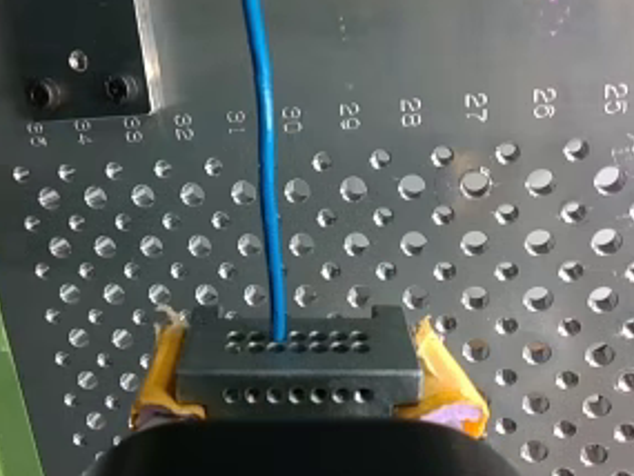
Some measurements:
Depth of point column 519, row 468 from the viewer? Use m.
around 0.251 m
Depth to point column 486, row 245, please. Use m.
around 0.229 m
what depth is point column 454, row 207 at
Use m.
around 0.227 m
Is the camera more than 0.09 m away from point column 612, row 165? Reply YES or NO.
YES
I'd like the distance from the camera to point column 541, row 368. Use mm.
around 238 mm
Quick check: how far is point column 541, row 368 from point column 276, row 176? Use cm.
around 11.4 cm
